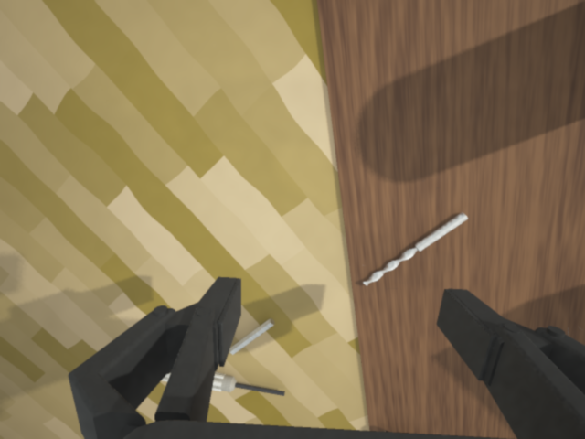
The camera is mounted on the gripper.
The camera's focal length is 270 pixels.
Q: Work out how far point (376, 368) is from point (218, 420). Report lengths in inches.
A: 6.0 in
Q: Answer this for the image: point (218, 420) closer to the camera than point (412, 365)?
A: no
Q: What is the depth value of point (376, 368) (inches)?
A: 7.9 in
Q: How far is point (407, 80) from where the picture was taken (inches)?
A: 5.5 in
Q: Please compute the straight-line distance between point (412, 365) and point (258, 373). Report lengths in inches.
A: 4.7 in
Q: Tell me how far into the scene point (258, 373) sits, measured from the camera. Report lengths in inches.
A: 8.7 in
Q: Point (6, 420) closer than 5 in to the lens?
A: no
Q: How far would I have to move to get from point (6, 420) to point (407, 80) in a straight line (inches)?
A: 19.2 in
